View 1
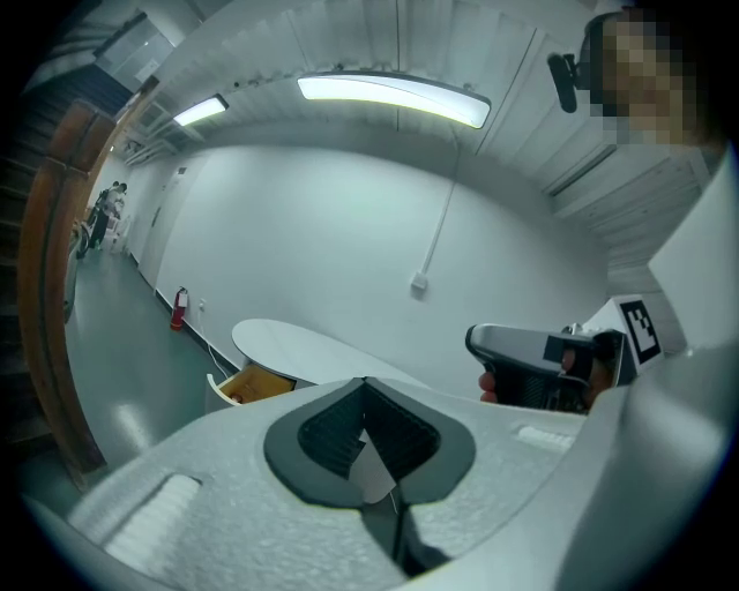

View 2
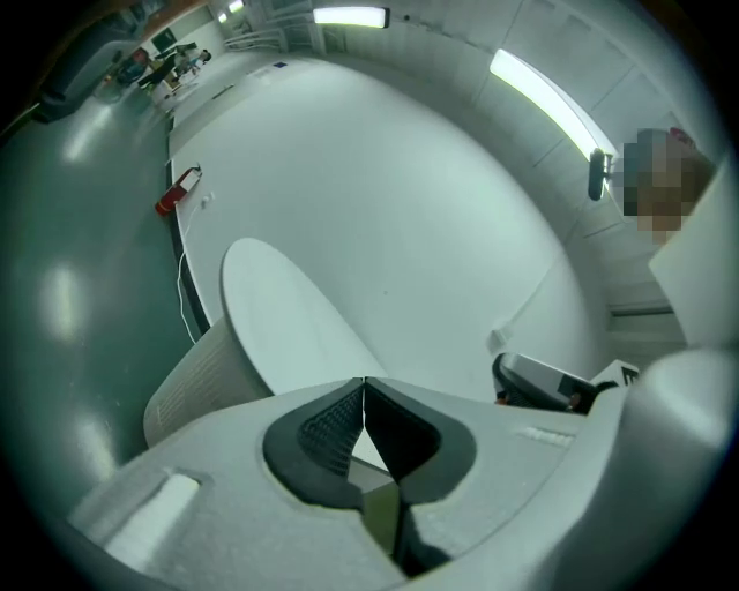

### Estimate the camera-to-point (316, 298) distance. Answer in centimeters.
53.7

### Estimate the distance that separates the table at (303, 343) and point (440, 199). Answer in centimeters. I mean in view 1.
132.3

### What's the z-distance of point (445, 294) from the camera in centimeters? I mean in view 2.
78.5

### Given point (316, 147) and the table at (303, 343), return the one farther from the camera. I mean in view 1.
point (316, 147)

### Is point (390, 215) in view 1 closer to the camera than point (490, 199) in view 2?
nope

